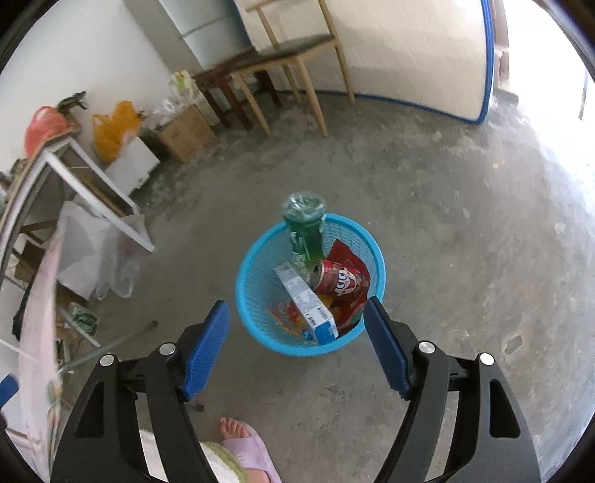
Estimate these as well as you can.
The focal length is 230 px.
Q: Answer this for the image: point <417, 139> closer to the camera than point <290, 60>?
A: Nope
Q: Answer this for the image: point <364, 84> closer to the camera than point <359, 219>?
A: Nope
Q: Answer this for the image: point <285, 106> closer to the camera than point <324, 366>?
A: Nope
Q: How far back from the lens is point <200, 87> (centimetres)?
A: 103.5
